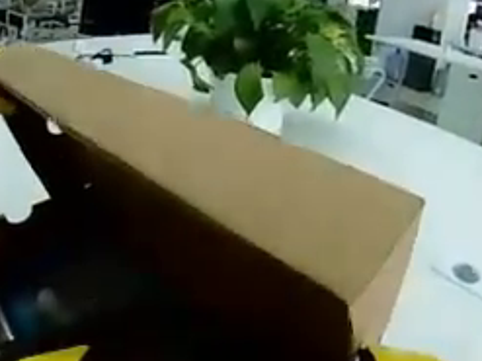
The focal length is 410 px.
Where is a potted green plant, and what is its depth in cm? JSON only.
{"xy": [268, 41], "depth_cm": 62.1}
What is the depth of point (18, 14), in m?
4.808
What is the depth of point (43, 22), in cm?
497.3
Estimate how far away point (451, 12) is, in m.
4.554
